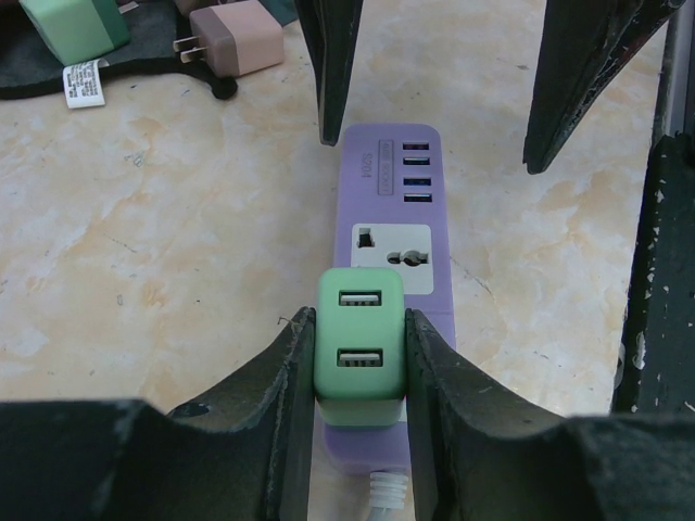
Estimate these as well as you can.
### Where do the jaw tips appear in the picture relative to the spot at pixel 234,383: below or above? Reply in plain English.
The jaw tips appear above the spot at pixel 234,383 in the picture.

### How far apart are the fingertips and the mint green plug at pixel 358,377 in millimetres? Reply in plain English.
Straight-line range from the fingertips to the mint green plug at pixel 358,377: 27 millimeters.

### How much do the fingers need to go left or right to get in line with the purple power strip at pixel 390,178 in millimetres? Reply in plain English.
The left-right offset of the purple power strip at pixel 390,178 with respect to the end effector is 13 millimeters right.

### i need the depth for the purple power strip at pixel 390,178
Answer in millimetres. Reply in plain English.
The camera is separated from the purple power strip at pixel 390,178 by 217 millimeters.

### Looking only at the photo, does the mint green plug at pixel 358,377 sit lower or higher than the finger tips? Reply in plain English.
In the photo, the mint green plug at pixel 358,377 appears lower than the finger tips.

